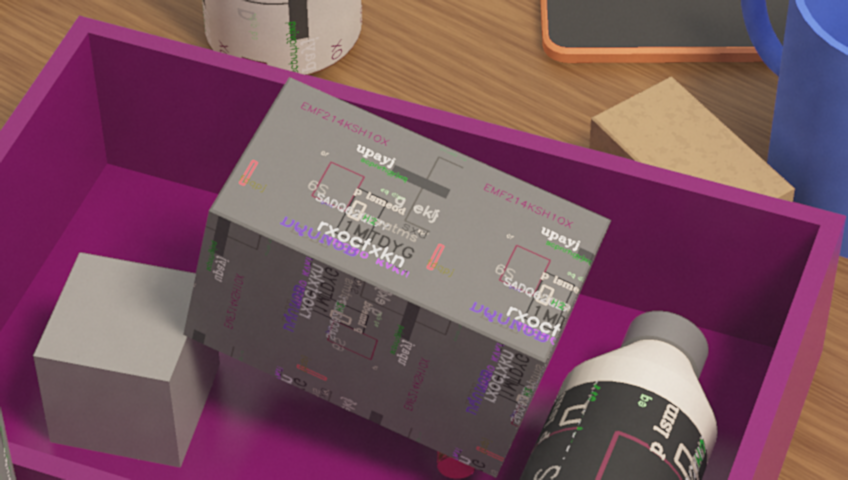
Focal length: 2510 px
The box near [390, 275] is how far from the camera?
approximately 818 mm
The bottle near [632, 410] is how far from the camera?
approximately 842 mm
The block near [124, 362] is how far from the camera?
approximately 872 mm
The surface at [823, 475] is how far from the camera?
approximately 903 mm
